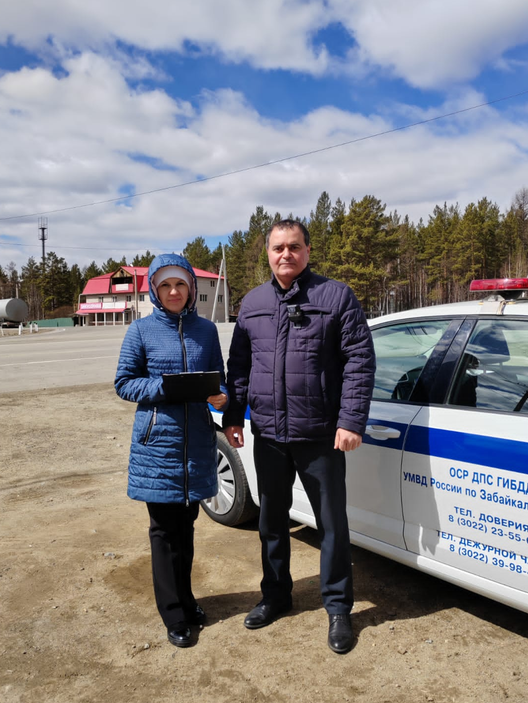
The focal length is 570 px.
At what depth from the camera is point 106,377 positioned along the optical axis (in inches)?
526

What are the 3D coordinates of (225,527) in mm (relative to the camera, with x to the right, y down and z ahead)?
(-298, 1350, 4355)

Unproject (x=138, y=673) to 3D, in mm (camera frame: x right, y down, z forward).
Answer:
(-568, 1455, 2561)

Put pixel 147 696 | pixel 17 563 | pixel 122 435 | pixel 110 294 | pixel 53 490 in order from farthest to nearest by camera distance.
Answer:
pixel 110 294 → pixel 122 435 → pixel 53 490 → pixel 17 563 → pixel 147 696

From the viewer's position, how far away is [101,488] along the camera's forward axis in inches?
210

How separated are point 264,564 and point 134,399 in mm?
1153

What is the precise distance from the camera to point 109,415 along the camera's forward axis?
882 cm

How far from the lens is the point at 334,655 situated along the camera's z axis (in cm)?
269

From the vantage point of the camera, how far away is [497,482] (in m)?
2.46

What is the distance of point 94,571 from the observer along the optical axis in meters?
3.56

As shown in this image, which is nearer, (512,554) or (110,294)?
(512,554)

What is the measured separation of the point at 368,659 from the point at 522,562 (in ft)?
2.78

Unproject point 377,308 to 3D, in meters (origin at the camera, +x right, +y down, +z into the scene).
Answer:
(13.61, -5.19, 68.53)

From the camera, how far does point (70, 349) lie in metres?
22.4

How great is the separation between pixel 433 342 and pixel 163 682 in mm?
2123

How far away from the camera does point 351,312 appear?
266 centimetres

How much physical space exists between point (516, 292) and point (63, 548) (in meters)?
3.30

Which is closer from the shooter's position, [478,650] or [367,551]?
[478,650]

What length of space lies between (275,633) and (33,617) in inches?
50.9

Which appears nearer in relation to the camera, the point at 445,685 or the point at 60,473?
the point at 445,685

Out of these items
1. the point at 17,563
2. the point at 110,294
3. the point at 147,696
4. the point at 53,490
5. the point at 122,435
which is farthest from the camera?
the point at 110,294

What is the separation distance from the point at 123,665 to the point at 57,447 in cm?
468

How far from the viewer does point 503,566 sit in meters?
2.49
